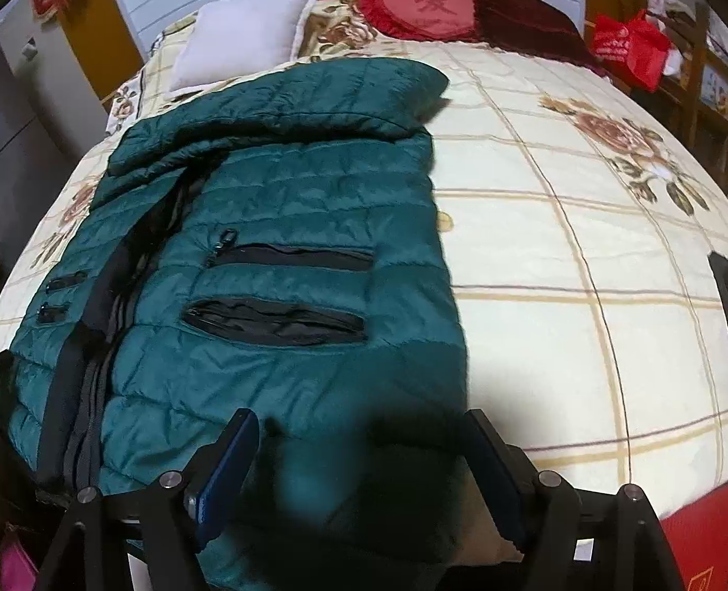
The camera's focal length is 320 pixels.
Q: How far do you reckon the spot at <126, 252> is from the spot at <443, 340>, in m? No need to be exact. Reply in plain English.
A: As the crow flies, the spot at <126, 252> to the spot at <443, 340> is 0.25 meters.
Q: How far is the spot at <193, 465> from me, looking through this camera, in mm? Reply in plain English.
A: From the viewpoint of this photo, the spot at <193, 465> is 70 millimeters away.
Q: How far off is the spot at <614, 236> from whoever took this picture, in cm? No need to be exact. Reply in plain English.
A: The camera is separated from the spot at <614, 236> by 20 centimeters.
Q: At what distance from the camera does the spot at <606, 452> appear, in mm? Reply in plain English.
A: Seen from the camera, the spot at <606, 452> lies at a depth of 119 millimeters.
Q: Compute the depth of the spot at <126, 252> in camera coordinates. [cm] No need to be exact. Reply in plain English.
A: Seen from the camera, the spot at <126, 252> lies at a depth of 21 centimeters.
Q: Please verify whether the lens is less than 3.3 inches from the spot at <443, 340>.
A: No.
